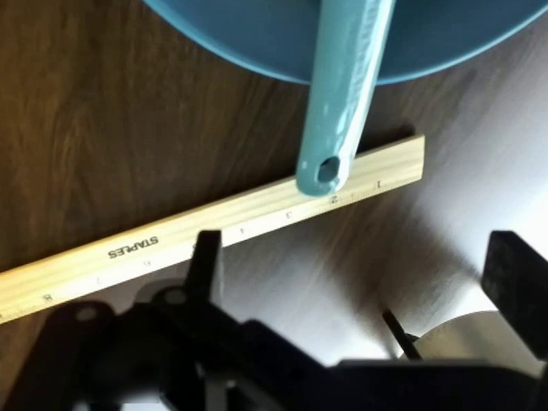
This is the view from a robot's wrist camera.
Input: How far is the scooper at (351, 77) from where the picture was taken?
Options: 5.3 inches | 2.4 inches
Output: 5.3 inches
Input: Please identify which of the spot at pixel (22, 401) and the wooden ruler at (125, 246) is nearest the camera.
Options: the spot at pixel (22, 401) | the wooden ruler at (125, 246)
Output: the spot at pixel (22, 401)
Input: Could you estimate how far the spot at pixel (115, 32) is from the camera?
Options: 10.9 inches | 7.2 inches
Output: 7.2 inches
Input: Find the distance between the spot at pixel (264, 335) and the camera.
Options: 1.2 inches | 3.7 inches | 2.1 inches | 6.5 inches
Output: 3.7 inches
